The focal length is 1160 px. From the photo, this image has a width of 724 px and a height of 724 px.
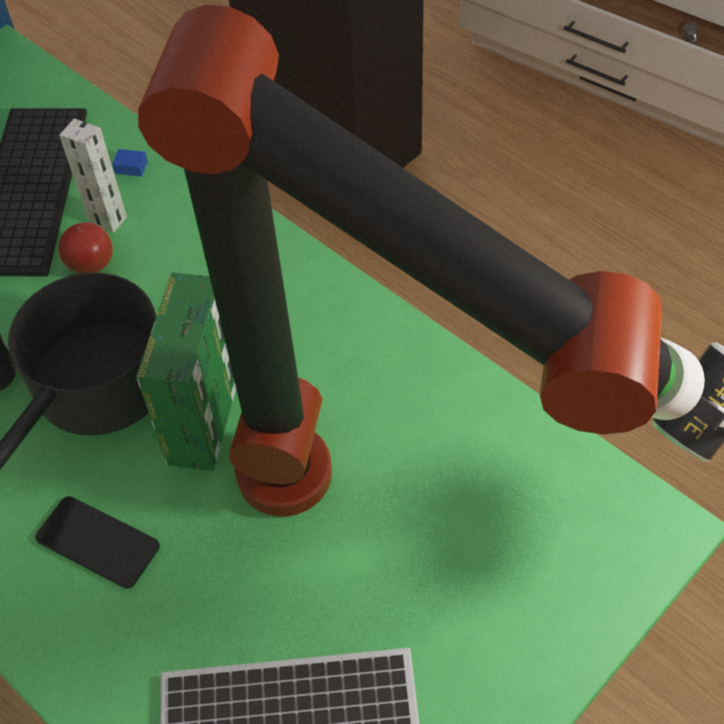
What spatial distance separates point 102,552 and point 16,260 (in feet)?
1.715

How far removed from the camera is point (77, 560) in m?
1.482

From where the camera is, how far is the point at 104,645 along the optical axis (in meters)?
1.424

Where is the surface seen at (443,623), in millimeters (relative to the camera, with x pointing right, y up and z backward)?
(100, -323, -1425)

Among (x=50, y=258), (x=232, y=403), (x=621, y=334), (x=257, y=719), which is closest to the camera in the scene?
(x=621, y=334)

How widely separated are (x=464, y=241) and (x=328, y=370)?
0.701 metres

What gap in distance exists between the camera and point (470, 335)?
109.22 inches

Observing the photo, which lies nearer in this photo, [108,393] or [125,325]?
[108,393]

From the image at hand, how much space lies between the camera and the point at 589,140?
313.3cm

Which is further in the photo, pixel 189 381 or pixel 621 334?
pixel 189 381

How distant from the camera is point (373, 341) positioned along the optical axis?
167.4cm

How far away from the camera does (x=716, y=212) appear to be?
9.746 ft

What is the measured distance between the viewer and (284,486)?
1.502 meters

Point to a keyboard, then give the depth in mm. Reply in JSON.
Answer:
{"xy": [32, 187], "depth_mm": 1849}

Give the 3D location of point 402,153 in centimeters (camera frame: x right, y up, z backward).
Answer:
(10.8, 55.0, -304.6)

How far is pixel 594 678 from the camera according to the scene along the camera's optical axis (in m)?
1.379

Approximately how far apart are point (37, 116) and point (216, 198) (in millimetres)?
1013

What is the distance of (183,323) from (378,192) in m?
0.531

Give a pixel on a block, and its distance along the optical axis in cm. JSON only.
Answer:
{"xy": [129, 162], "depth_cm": 186.5}
